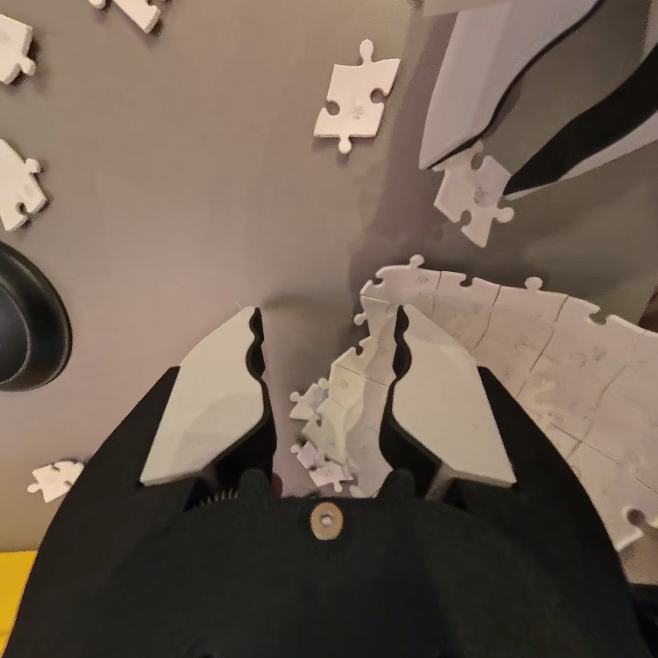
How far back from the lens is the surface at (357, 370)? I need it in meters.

Depth: 0.151 m.

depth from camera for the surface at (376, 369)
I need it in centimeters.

I'd estimate 14.9 cm.

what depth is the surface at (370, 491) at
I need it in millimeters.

The surface at (370, 491) sits about 157 mm away.

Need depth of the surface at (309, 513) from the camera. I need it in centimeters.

5.0 cm.

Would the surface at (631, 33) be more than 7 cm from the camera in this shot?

Yep

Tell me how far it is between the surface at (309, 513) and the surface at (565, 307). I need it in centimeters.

approx 12.3 cm

